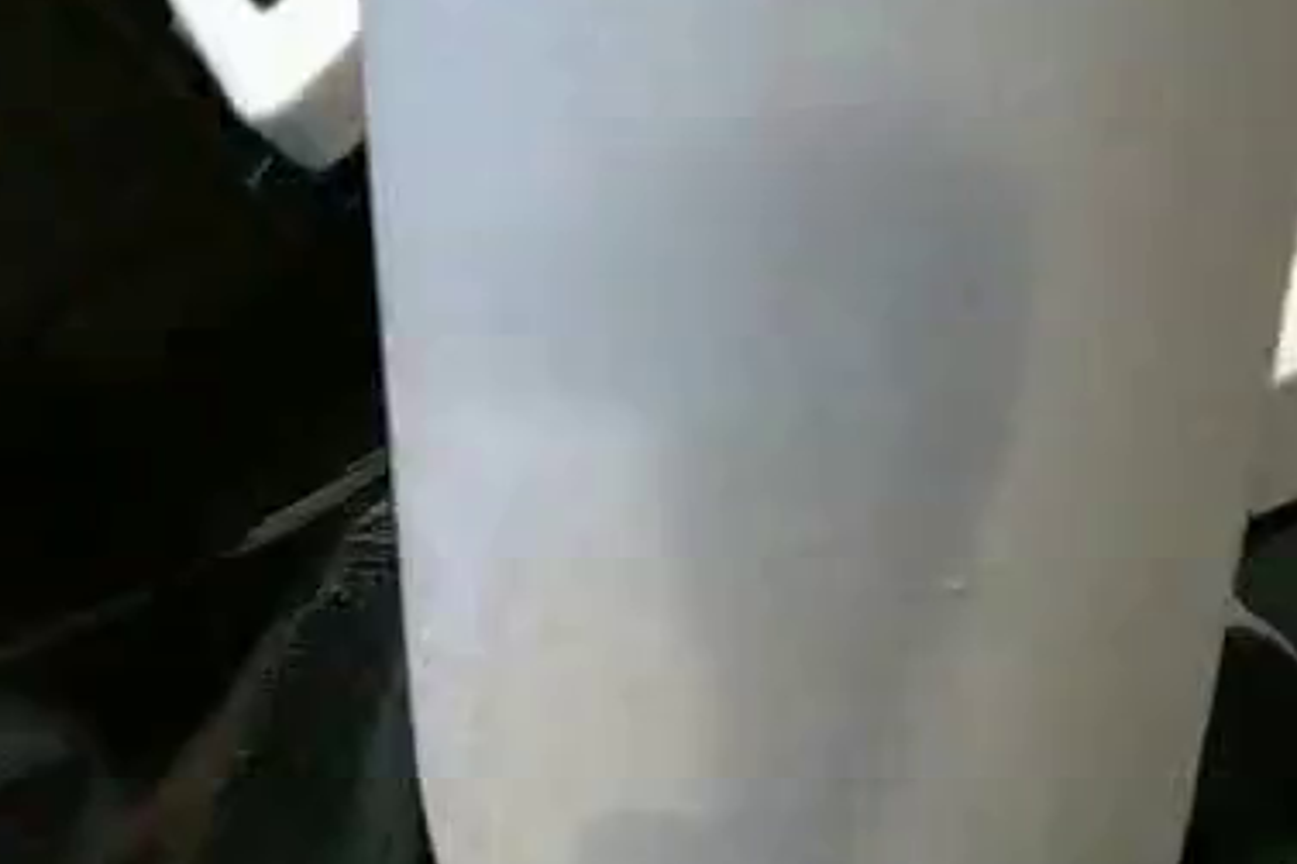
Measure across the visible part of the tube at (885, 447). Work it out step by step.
Physical span: about 4.0 cm
Endpoints: (393, 447), (1253, 447)
Apparent span = 1253 - 393 = 860 px
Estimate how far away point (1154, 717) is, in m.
0.065
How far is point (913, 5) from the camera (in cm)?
4.8
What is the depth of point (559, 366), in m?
0.057
